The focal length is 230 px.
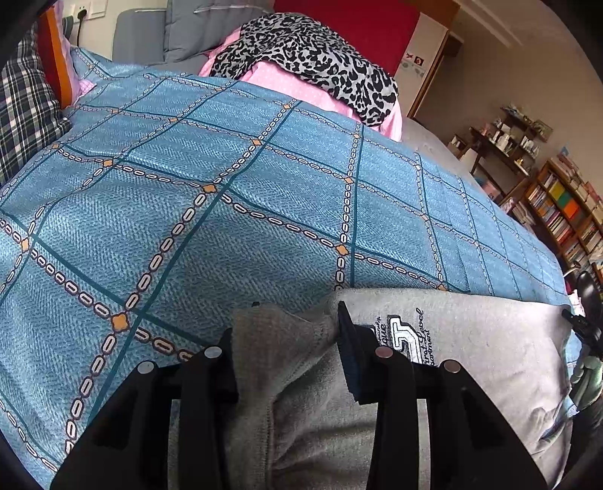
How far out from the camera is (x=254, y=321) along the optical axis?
102 mm

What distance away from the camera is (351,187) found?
29.1 centimetres

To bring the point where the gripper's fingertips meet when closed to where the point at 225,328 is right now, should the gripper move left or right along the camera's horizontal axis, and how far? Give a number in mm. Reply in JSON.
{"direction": "left", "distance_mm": 45}

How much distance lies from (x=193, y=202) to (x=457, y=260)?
33.7 centimetres

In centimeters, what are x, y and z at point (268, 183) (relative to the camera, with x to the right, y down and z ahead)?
(-3.2, -6.6, 23.3)

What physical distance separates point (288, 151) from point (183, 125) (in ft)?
0.50

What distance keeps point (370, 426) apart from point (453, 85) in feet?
17.06

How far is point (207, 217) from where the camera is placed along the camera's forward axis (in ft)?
0.58

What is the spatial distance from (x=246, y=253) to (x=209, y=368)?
11.0 cm

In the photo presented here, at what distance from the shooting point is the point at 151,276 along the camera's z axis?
131 millimetres

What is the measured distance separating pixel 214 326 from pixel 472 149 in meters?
3.79

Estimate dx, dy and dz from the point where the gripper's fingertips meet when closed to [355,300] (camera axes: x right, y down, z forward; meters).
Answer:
(0.042, 0.004, 0.035)

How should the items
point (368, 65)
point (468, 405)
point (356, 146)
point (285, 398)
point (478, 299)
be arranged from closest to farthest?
1. point (468, 405)
2. point (285, 398)
3. point (478, 299)
4. point (356, 146)
5. point (368, 65)

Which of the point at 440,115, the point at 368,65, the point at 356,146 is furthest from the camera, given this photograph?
the point at 440,115

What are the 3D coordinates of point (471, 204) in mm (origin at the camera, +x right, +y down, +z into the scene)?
(366, -92, 388)

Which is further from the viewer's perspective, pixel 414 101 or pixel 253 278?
pixel 414 101

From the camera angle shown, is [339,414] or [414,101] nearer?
[339,414]

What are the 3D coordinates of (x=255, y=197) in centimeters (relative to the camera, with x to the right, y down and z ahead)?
(-4.2, -4.7, 21.3)

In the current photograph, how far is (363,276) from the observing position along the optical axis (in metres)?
0.20

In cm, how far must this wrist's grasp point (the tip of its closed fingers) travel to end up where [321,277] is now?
5.5

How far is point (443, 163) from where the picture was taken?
1292mm

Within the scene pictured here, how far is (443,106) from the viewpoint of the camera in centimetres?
320.8

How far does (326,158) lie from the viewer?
30.8 centimetres

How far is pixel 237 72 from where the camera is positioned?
62.5 centimetres

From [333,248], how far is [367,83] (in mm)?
735

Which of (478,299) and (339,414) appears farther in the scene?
(478,299)

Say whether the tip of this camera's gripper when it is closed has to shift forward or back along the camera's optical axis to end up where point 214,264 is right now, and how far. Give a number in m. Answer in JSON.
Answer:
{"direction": "forward", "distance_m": 0.024}
